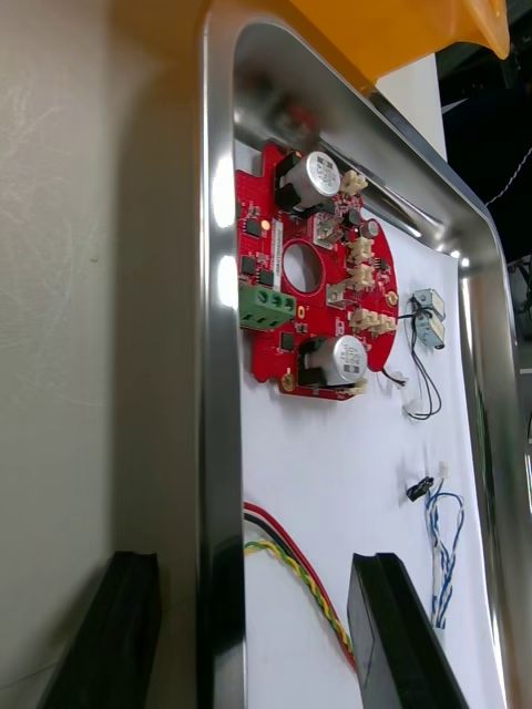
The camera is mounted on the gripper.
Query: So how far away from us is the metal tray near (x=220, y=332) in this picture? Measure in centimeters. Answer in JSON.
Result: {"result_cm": 10.3}
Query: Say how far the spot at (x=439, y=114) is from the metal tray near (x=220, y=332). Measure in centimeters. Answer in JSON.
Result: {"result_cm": 31.2}
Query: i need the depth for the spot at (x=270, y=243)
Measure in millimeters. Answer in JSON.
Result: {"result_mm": 151}
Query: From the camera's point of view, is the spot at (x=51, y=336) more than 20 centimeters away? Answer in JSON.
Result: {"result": false}
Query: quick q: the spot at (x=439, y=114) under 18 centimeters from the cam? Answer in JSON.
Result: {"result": false}
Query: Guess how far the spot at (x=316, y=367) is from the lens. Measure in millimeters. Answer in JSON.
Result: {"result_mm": 150}
